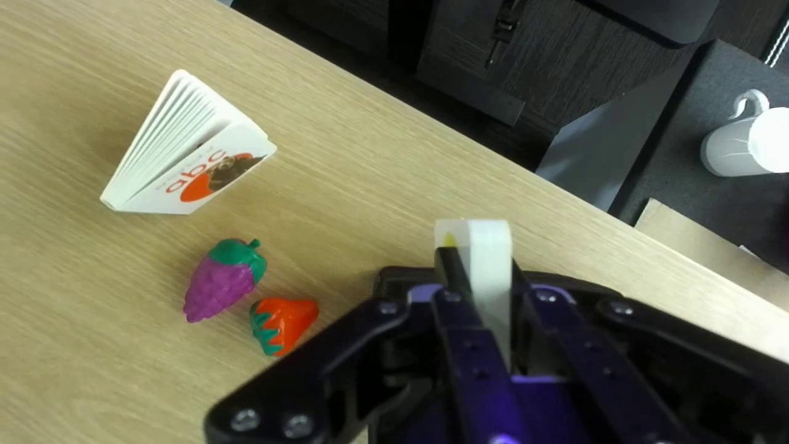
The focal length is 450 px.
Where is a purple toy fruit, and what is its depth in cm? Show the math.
Pixel: (221, 281)
Edge pixels: (185, 302), (257, 250)
Size in pixels = √((257 - 185)² + (302 - 250)²) = 89 px
True size ≈ 6.5 cm
Distance from the camera = focal length · true size / size in pixels = 450 · 6.5 / 89 = 32.9 cm
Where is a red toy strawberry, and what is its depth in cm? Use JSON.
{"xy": [283, 324], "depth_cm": 32.7}
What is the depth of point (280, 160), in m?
0.367
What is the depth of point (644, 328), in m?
0.112
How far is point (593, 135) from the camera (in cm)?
87.3
